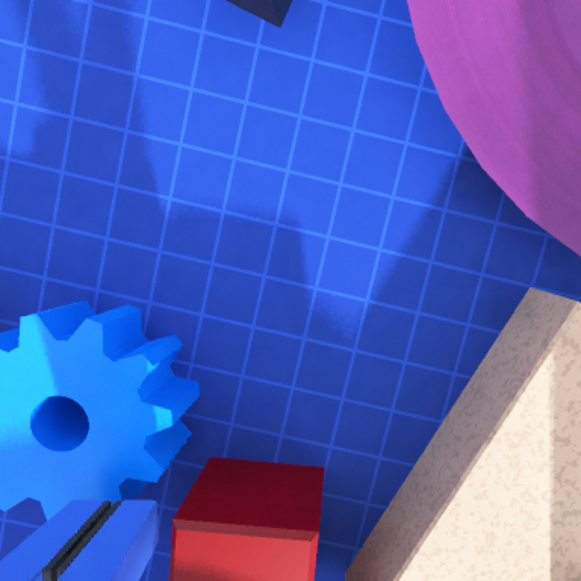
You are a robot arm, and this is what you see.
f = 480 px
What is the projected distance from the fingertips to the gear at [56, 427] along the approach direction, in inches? ~0.6 inches
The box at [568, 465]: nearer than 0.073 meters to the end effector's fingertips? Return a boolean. False
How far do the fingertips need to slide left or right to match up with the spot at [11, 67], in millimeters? 34 millimeters left
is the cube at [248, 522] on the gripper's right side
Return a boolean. True
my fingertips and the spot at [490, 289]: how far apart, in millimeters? ~110 millimeters
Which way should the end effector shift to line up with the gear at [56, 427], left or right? Left
